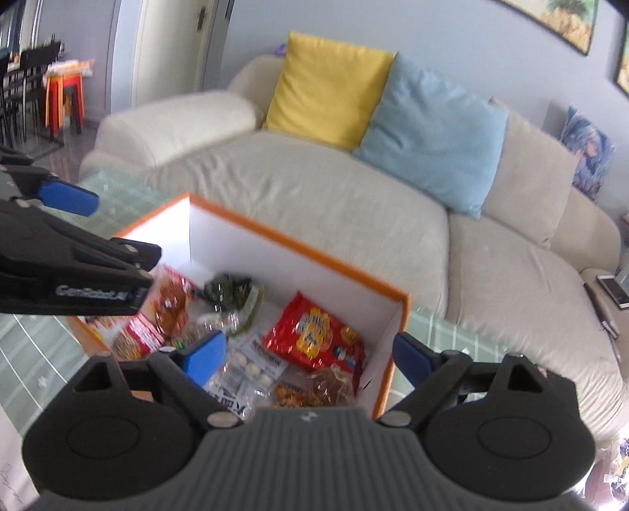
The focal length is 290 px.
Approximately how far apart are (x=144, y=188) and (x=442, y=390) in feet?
2.104

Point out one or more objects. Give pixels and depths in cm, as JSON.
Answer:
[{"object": "dark green packet", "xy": [230, 291], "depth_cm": 36.4}, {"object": "shiny red crisp bag", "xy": [315, 334], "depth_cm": 32.4}]

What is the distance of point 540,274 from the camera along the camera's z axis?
64.8 centimetres

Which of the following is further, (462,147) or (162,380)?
(462,147)

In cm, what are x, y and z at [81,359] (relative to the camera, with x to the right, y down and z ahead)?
(-27.0, 11.1, 25.4)

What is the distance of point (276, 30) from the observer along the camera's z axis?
106.9cm

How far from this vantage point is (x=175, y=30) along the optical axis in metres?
1.697

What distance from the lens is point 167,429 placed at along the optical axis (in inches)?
1.92

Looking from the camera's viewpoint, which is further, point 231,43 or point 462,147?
point 231,43

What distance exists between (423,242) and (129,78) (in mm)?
2340

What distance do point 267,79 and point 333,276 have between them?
1075 millimetres

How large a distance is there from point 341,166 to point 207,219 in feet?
1.819

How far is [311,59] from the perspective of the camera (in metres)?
0.852

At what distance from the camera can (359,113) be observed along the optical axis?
88.8 centimetres

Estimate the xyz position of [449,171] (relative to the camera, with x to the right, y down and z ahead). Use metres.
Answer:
(0.417, -0.281, 0.785)

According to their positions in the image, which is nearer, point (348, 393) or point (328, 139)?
point (348, 393)

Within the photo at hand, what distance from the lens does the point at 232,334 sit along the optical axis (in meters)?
0.326

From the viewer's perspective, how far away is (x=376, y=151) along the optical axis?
857mm
